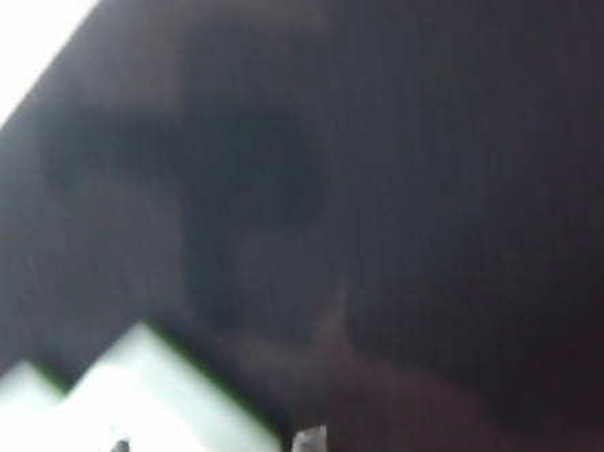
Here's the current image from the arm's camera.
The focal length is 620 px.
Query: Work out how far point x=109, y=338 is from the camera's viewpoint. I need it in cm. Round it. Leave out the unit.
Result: 15
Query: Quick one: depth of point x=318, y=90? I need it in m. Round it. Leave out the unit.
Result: 0.11
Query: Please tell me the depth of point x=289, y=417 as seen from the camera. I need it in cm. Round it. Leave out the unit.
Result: 14
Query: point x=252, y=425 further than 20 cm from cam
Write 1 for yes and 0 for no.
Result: 0
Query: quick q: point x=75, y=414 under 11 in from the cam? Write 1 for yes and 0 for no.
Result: 1
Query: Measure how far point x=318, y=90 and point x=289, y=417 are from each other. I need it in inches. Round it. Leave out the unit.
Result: 3
